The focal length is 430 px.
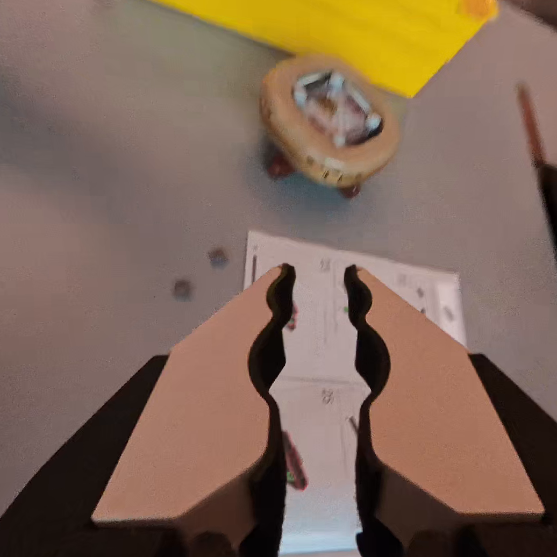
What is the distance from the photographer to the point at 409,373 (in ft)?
0.280

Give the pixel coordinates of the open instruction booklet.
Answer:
(403, 288)

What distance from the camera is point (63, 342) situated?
23.8cm

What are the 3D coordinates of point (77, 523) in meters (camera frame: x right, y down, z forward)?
(-0.029, 0.036, 0.064)

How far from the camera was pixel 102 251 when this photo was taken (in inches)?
10.46

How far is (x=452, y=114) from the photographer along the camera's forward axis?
438 mm

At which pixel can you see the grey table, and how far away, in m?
[35,237], 0.258 m

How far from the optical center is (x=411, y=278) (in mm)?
329

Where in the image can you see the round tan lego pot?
(328,126)

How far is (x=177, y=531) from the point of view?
62 mm

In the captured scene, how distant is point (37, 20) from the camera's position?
1.056ft

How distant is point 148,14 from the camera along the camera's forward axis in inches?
14.08
